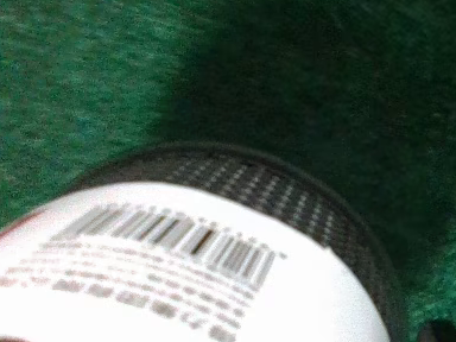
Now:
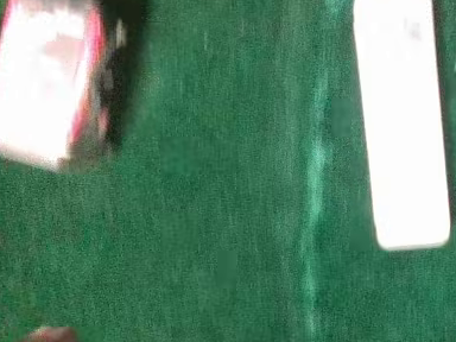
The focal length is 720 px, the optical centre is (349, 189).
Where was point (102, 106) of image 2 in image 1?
out of view
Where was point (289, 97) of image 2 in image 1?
out of view
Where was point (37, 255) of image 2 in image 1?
out of view
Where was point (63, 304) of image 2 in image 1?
out of view
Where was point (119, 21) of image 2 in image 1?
out of view
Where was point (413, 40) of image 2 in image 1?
out of view
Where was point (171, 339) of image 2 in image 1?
out of view
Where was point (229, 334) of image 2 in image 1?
out of view
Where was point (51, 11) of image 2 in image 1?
out of view
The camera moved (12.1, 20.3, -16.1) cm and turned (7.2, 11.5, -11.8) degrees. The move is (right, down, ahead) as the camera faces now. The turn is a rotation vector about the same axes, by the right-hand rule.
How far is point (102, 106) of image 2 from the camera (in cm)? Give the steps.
Match in image 1: out of view, so can't triangulate
Depth ≈ 34.8 cm
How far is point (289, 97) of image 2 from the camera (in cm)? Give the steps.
Match in image 1: out of view, so can't triangulate
Depth ≈ 35.9 cm
